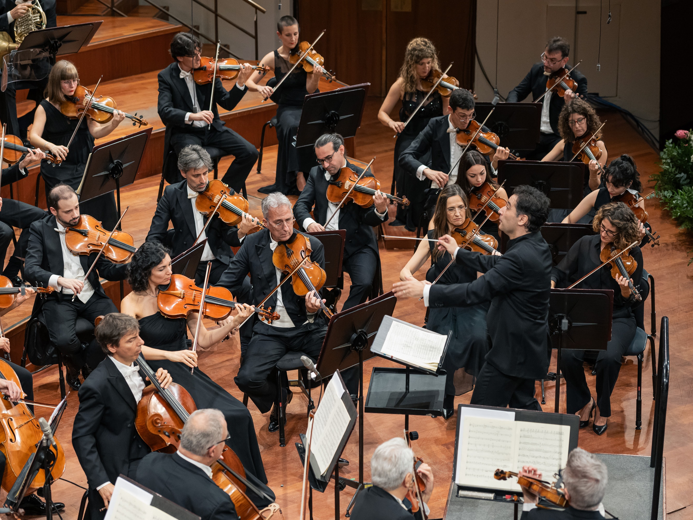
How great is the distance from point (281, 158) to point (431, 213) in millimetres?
1892

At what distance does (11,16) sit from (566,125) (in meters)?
3.84

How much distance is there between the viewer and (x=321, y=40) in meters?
19.9

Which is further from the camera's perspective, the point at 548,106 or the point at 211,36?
the point at 211,36

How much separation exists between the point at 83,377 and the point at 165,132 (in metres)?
2.88

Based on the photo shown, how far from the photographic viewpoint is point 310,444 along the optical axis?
20.3ft

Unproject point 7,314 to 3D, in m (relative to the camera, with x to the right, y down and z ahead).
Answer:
(-2.07, 0.33, 10.25)

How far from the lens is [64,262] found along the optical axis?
30.0 ft

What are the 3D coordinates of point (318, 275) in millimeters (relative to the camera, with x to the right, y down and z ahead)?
(-145, 78, 8578)

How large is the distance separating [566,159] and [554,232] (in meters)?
2.25

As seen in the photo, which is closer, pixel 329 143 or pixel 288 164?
pixel 329 143

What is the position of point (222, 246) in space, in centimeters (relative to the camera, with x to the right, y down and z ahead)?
(-76, -9, 1035)

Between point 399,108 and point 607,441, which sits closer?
point 607,441

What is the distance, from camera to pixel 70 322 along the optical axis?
9.11 meters

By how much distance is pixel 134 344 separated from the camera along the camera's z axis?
6.86 m

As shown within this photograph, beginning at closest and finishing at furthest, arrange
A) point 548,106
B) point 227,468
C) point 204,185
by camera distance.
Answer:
point 227,468 < point 204,185 < point 548,106

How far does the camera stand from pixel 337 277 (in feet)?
31.0

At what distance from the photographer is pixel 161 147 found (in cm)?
1391

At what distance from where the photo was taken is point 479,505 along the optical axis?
278 inches

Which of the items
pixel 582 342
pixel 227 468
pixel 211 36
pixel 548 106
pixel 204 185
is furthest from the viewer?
pixel 211 36

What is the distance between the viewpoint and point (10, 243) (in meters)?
11.7

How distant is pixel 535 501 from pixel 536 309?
1.79 meters

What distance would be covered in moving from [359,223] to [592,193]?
1.47 meters
